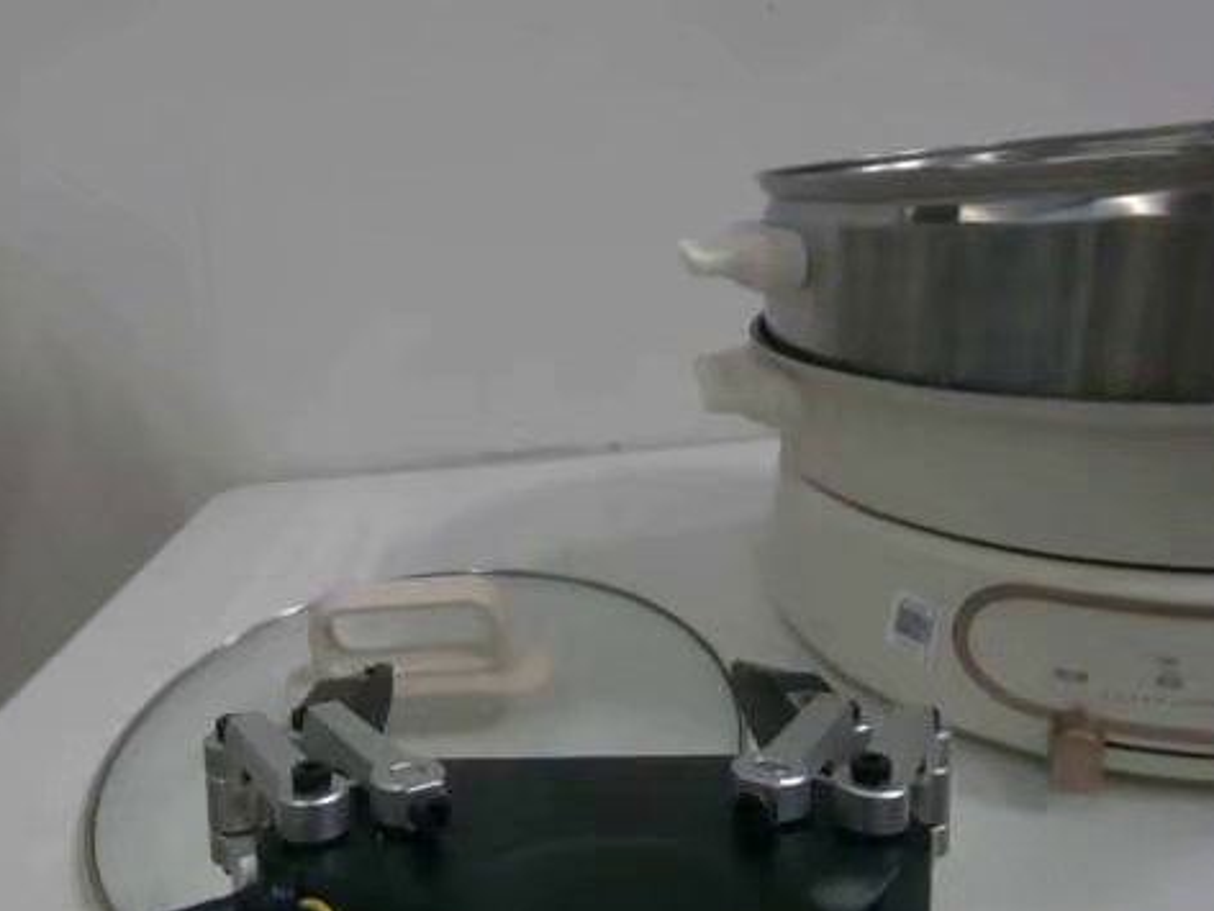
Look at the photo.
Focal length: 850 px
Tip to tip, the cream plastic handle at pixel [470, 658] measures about 8.8 cm.
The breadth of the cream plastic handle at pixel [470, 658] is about 4.2 cm.
